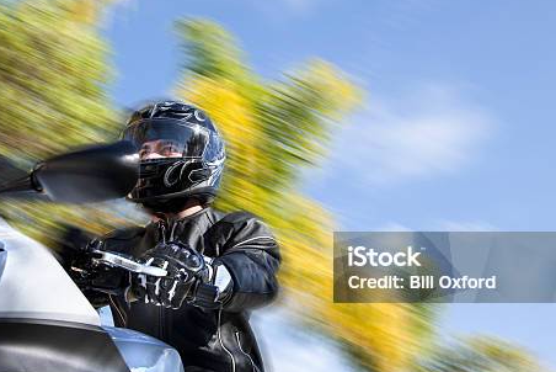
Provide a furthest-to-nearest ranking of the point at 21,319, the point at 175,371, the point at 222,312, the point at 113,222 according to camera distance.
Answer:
the point at 113,222
the point at 222,312
the point at 175,371
the point at 21,319

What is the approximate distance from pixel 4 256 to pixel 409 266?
775 cm

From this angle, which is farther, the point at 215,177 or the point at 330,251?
the point at 330,251

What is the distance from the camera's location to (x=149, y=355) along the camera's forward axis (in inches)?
81.0

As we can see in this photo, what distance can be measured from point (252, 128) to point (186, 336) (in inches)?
234

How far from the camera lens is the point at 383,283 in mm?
9161

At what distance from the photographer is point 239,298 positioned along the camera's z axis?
2.43 metres

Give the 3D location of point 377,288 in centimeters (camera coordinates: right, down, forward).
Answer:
(84, 87, 907)

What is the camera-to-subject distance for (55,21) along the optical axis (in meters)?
6.60

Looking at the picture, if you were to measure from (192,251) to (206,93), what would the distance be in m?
6.18

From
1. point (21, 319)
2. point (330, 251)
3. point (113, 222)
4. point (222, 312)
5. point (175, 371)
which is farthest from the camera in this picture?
point (330, 251)

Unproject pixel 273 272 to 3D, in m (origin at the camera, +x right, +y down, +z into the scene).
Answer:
(-0.01, 0.21, 2.65)

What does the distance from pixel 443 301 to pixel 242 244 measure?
740 cm

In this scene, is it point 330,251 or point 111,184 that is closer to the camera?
point 111,184

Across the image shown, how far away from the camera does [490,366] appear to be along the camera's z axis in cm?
1030

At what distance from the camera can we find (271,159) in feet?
27.8

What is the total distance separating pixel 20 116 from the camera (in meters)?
6.28

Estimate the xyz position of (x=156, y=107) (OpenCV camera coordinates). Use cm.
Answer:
(-33, -21, 288)

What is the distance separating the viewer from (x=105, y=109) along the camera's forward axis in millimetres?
6721

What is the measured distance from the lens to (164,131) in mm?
2826

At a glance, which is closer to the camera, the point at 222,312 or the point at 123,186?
the point at 123,186

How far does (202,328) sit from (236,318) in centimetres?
10

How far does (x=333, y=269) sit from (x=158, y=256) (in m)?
6.34
